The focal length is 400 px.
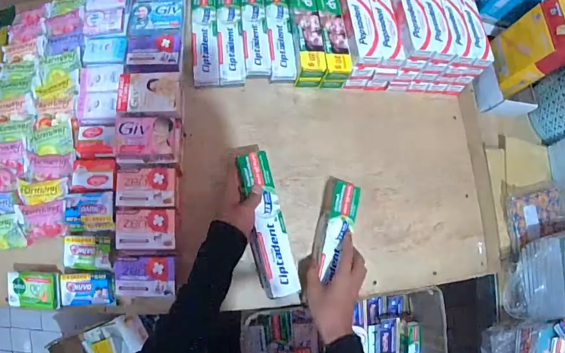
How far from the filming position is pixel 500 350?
0.588 metres

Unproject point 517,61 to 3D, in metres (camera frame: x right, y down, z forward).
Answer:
(0.462, -0.222, 0.655)

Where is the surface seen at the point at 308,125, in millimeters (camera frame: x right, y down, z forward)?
(46, -92, 705)

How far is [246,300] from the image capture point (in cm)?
61.4

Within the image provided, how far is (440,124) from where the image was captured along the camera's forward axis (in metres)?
0.752

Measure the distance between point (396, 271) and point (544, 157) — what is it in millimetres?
455

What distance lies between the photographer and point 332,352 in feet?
1.777

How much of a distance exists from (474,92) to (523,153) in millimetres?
171

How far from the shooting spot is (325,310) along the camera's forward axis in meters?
0.558

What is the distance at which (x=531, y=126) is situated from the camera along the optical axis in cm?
79.2

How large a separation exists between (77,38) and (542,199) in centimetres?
98.5

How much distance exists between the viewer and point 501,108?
73.1cm

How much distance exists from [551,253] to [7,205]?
96.5 centimetres

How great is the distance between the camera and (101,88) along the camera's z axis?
2.069 feet

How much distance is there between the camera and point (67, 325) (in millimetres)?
1228

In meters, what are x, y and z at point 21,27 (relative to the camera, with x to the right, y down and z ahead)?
(-0.526, -0.296, 0.629)
